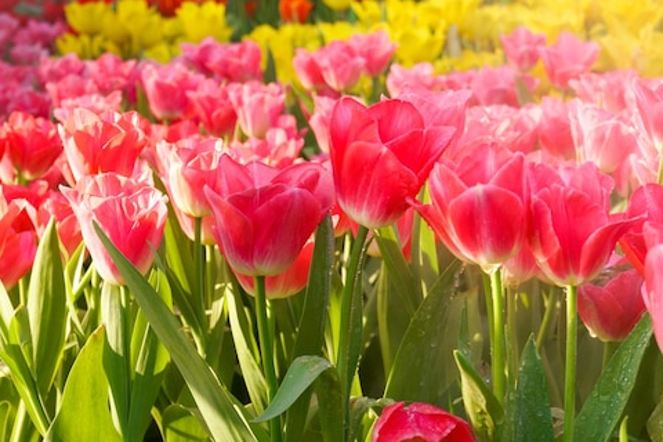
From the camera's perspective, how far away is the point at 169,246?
1016mm

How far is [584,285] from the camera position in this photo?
2.85 ft

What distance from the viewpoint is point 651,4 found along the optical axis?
2.25m

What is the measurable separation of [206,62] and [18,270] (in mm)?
1583

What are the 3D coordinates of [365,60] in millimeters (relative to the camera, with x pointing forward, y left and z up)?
(2141, -66, 316)

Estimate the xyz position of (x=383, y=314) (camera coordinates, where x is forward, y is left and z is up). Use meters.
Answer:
(1.10, -0.05, -0.09)

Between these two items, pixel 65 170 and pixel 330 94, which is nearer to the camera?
pixel 65 170

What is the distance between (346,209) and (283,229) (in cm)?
5

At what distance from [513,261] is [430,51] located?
6.09 feet

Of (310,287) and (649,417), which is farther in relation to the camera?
(649,417)

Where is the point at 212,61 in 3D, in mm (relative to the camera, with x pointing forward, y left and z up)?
(2437, 268, 357)

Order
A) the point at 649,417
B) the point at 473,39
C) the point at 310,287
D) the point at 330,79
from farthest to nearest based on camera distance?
the point at 473,39 > the point at 330,79 > the point at 649,417 > the point at 310,287

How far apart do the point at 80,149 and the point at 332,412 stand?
0.41 m

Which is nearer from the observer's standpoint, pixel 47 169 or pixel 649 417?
pixel 649 417

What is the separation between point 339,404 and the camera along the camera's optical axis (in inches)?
30.0

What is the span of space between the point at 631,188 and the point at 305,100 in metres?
1.20

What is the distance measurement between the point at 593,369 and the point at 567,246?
0.44 m

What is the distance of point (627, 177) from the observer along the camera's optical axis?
1321 millimetres

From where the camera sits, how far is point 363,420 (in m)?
0.91

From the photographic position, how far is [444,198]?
73cm

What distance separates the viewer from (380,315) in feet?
3.61

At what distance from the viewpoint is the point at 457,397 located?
107cm

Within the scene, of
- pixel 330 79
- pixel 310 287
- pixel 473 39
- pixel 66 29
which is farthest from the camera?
pixel 66 29
